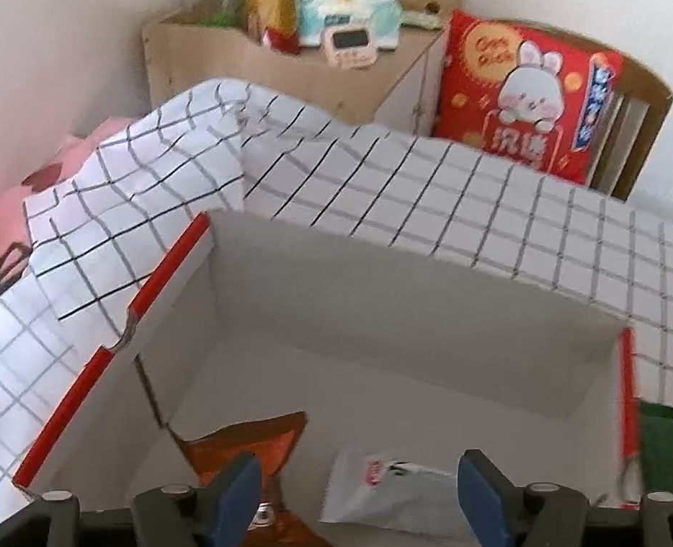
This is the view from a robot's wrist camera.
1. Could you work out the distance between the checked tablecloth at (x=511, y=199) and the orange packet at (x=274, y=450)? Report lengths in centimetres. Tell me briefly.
roughly 39.1 centimeters
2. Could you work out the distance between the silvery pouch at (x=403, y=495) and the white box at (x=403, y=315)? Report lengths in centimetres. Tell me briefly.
roughly 11.7 centimeters
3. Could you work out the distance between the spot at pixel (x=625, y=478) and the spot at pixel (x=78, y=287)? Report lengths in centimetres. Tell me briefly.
roughly 40.5 centimeters
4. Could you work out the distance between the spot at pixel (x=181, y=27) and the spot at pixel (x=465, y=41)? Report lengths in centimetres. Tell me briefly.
roughly 56.0 centimeters
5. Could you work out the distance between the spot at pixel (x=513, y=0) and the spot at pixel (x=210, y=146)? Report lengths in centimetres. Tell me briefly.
roughly 80.9 centimeters
